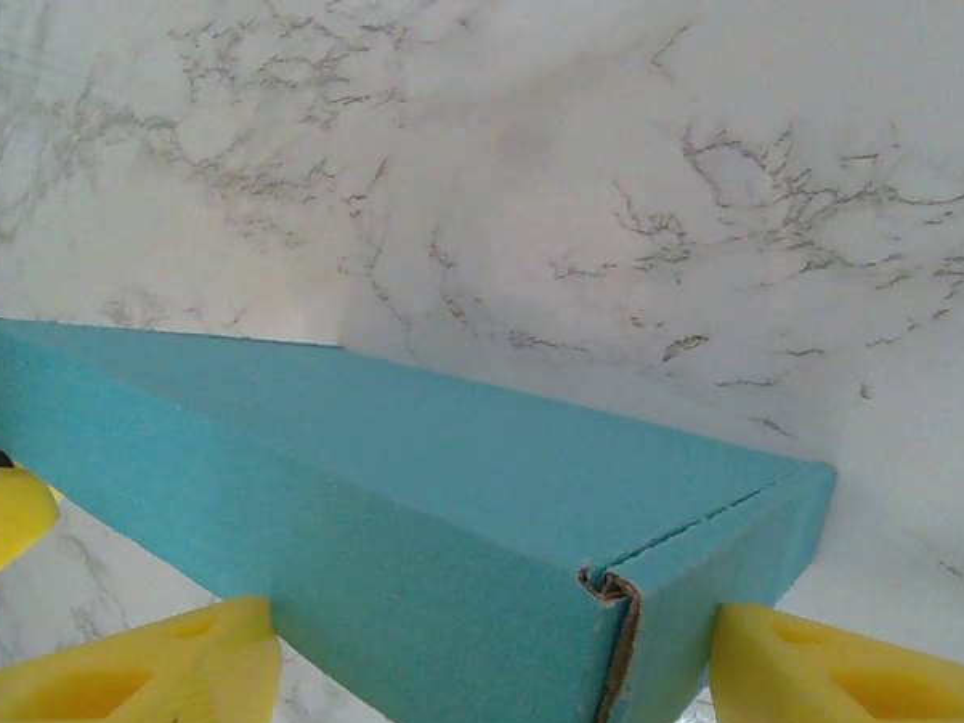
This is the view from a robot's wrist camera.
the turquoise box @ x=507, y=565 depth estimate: 7.1cm
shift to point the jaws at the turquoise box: Right 0.1cm and up 2.4cm
